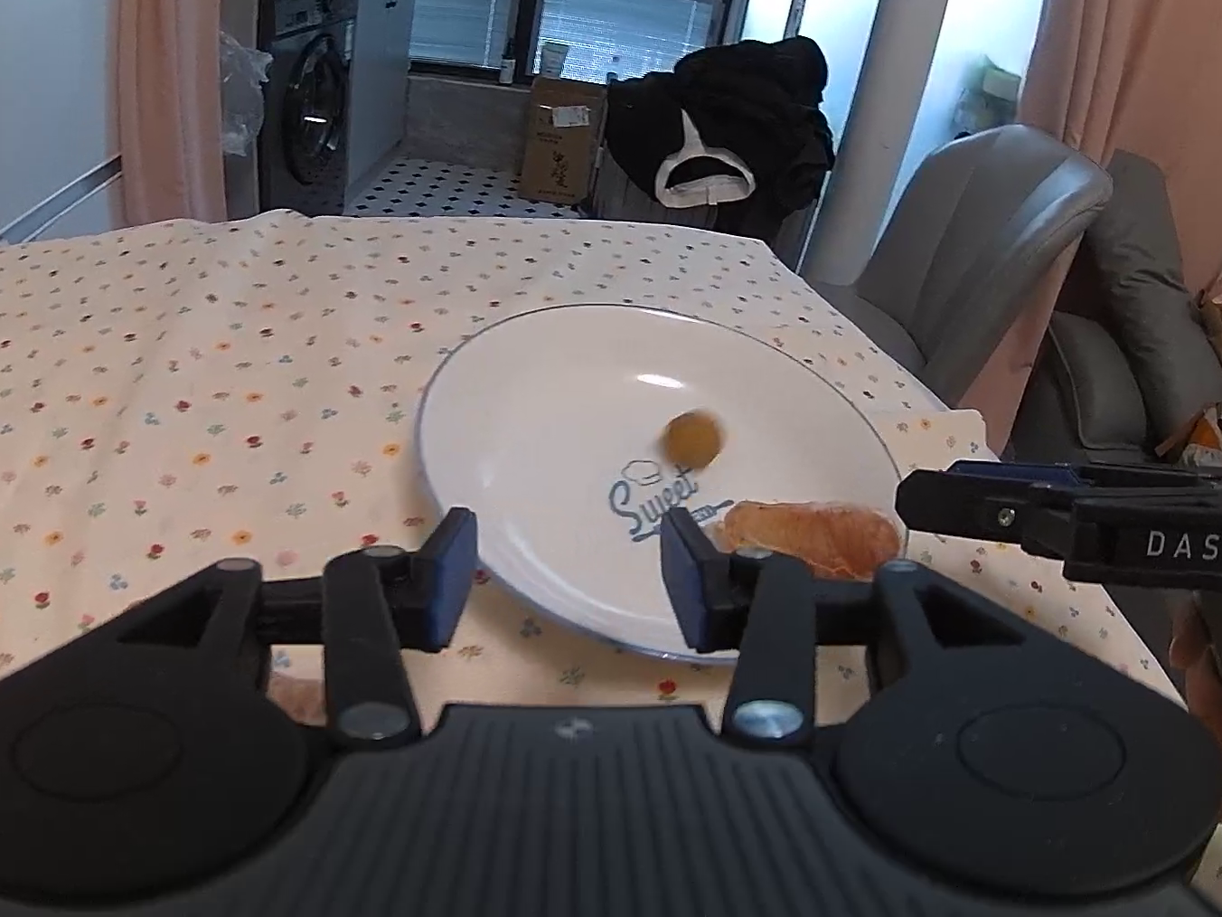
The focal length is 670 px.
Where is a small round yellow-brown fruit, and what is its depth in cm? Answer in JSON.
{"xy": [693, 439], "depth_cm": 29.7}
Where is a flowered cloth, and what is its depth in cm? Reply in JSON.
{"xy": [126, 393], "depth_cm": 28.1}
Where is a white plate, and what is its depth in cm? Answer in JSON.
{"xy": [543, 393], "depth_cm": 31.3}
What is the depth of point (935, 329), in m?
1.054
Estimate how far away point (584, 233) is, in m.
0.518
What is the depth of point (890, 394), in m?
0.396
